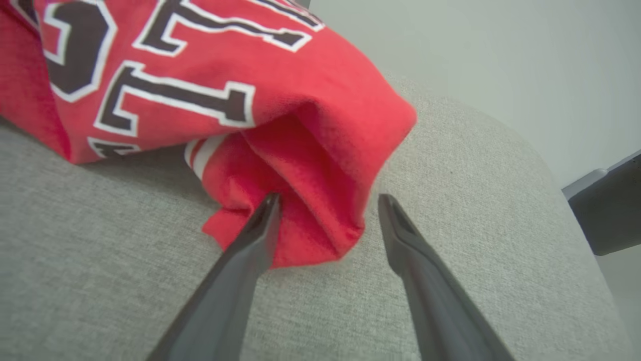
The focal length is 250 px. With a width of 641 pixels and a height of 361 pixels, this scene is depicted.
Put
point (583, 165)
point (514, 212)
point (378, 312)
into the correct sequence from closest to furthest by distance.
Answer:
point (378, 312)
point (514, 212)
point (583, 165)

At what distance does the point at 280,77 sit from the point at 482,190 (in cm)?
21.5

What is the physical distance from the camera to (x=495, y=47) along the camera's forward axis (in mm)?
518

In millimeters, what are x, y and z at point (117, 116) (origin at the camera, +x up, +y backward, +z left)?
(23, -89, 75)

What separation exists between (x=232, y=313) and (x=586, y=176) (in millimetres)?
1075

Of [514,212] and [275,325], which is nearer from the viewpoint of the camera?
[275,325]

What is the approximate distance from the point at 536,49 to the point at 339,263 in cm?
66.6

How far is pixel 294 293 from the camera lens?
0.393 ft

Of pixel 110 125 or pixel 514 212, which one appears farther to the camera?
pixel 514 212

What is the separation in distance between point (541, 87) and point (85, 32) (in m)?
0.789

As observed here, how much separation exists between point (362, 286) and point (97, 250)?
126 mm

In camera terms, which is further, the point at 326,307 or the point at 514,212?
the point at 514,212

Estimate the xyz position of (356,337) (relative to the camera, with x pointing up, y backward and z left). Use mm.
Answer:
(-76, -117, -17)

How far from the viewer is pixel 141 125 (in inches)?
3.51

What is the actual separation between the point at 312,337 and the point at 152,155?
0.127m

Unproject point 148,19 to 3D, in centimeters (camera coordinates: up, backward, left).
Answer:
(5.8, -8.7, 6.3)

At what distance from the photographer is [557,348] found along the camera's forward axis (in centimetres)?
15.1

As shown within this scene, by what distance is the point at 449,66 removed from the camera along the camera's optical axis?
0.566 m

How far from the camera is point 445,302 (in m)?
0.062

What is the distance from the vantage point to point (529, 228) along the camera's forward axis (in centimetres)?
21.1

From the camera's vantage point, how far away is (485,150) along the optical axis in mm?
265

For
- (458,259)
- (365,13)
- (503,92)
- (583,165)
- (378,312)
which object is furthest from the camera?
(583,165)

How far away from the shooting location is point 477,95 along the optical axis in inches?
23.67
